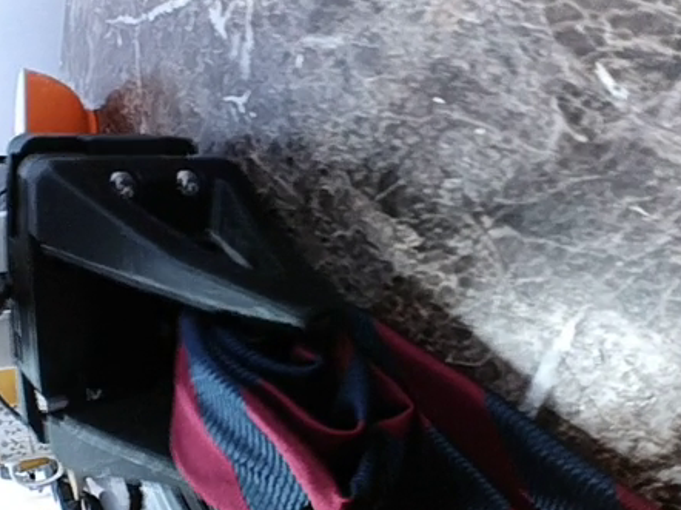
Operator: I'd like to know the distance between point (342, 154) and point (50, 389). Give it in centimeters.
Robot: It comes to 10 centimeters.
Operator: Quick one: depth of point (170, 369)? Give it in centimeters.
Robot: 16 centimeters, roughly.
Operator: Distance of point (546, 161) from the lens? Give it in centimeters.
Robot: Somewhere near 8 centimeters.
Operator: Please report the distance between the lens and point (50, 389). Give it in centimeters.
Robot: Roughly 13 centimeters.
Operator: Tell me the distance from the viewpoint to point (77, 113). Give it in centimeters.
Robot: The depth is 33 centimeters.
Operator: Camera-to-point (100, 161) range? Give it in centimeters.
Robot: Somewhere near 12 centimeters.
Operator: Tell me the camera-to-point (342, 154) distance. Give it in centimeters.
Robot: Roughly 12 centimeters.
